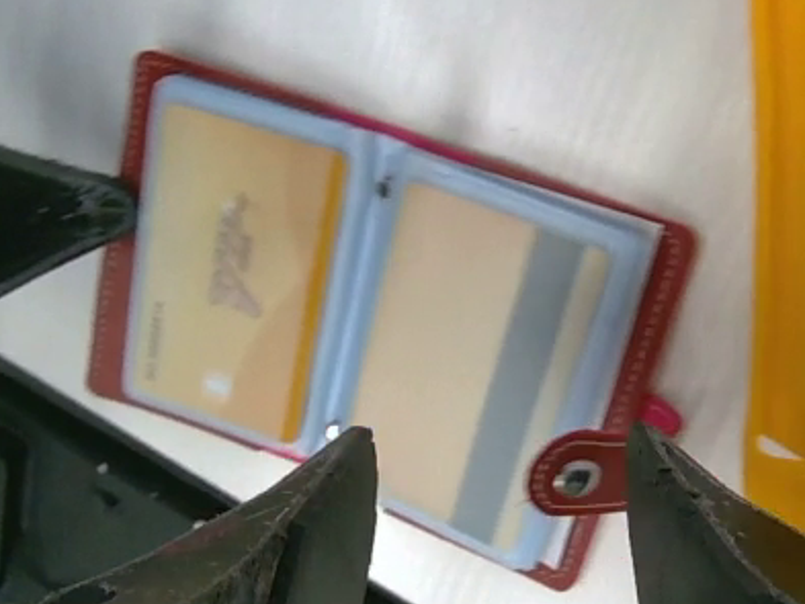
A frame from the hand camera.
<question>Is the gold card at 242,195 within 3.9cm of the gripper's line of approach? True or false?</question>
<answer>false</answer>
<question>how much further forward from the gripper tips to the gold card at 242,195
Tell me briefly.</question>
<answer>Looks like 9.0cm.</answer>
